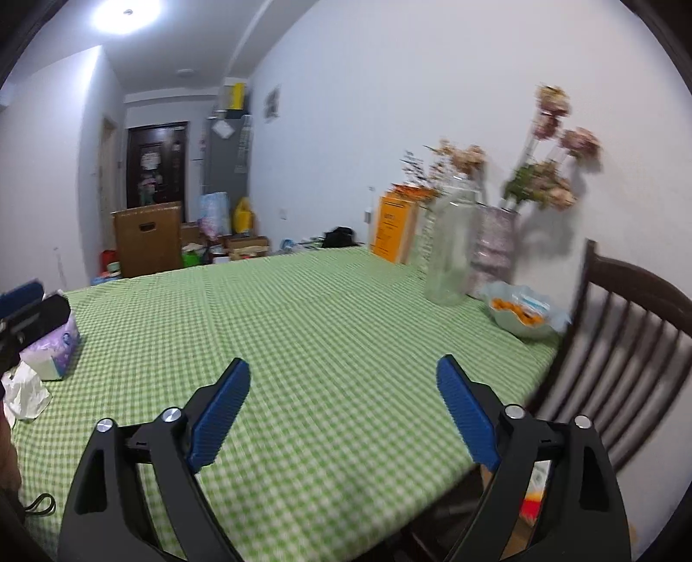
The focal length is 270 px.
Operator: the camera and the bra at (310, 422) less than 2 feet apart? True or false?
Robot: No bra in view, so I can't say.
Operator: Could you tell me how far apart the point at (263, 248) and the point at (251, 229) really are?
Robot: 2.0 feet.
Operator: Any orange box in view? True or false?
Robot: True.
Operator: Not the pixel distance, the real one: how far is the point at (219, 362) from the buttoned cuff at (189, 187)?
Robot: I can't spot any buttoned cuff.
